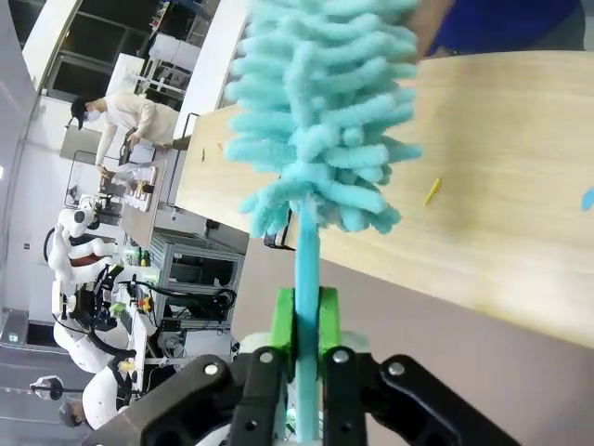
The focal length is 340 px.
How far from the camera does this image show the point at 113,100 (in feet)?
6.335

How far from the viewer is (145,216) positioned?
2082 millimetres

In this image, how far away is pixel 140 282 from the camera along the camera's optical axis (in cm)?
205.4

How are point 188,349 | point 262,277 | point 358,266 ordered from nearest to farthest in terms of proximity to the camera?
1. point 358,266
2. point 262,277
3. point 188,349

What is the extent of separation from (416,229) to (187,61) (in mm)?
4549

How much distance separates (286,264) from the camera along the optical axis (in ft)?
2.971

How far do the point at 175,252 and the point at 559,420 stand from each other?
2159 mm

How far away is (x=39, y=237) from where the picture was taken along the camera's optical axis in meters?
4.528

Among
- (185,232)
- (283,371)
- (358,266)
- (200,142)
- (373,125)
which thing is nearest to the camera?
(283,371)

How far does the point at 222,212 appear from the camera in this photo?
51.1cm

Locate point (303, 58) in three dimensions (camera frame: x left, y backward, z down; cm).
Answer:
(-0.2, -10.8, -6.0)

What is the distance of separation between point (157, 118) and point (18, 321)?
197.01 inches

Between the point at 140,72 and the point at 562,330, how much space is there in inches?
193.96

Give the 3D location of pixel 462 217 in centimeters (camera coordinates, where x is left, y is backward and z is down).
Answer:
(-11.8, -22.1, -0.9)

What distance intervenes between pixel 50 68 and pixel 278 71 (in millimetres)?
6371

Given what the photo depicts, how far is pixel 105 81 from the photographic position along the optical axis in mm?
4877

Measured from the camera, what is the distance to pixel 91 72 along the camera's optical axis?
4.684 meters

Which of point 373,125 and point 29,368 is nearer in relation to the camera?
point 373,125

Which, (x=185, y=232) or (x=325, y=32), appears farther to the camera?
(x=185, y=232)

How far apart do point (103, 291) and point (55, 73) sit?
232.74 inches

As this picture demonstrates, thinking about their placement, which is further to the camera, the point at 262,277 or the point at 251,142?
the point at 262,277

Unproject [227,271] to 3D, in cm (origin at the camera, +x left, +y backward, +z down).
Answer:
(52.9, -252.2, 32.0)

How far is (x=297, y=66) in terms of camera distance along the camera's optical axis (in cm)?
10.8
